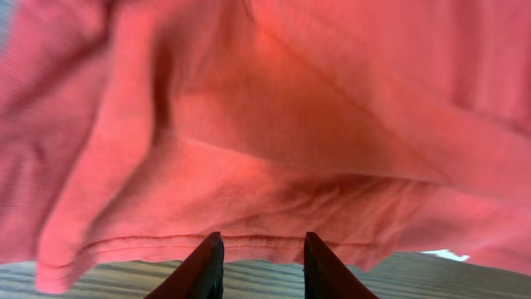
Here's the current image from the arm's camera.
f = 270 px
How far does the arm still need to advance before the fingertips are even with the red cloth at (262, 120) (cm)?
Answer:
The red cloth at (262, 120) is 5.7 cm ahead.
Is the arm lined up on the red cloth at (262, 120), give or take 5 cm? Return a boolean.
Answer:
True
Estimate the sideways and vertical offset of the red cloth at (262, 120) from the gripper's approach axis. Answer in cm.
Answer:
Move 0.1 cm to the left and 2.6 cm up.
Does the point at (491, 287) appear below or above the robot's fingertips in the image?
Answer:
The point at (491, 287) appears below the robot's fingertips in the image.
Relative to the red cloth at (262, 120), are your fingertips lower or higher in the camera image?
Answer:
The fingertips are lower in the camera image.
